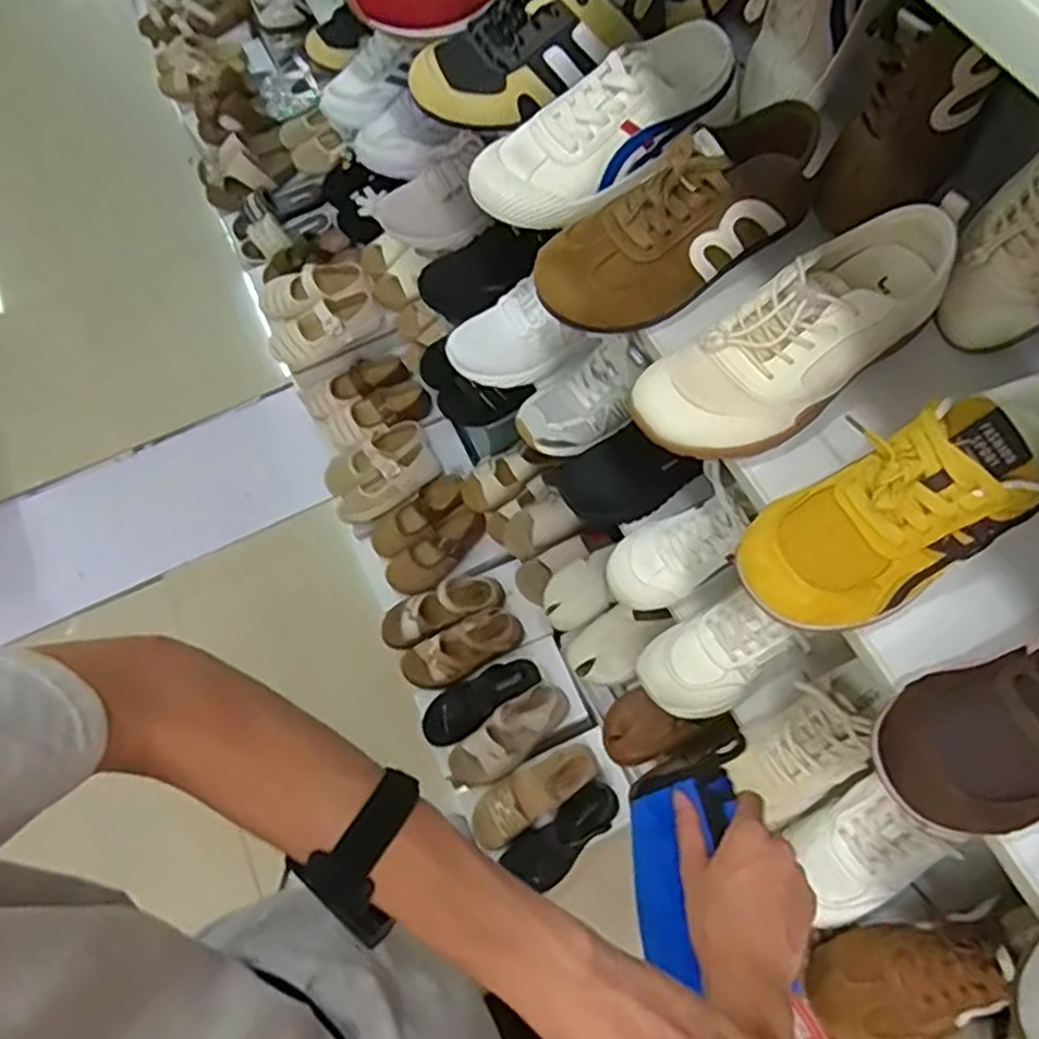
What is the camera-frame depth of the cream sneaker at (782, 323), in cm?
52.1
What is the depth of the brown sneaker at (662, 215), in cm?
56.2
